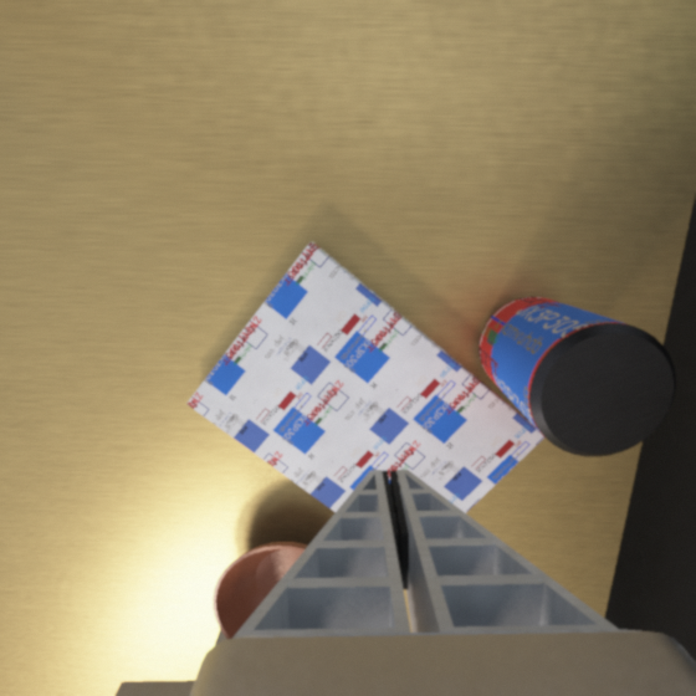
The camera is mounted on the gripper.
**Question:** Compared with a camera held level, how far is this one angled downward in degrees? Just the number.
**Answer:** 75

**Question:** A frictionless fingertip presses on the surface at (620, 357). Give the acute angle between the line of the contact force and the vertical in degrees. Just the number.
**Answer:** 0

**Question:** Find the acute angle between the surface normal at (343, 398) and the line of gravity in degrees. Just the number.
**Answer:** 0

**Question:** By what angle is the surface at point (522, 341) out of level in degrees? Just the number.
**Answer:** 90

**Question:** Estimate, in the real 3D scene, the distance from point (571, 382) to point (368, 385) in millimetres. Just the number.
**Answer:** 141

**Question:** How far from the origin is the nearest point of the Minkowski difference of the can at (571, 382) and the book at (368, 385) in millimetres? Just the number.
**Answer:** 6

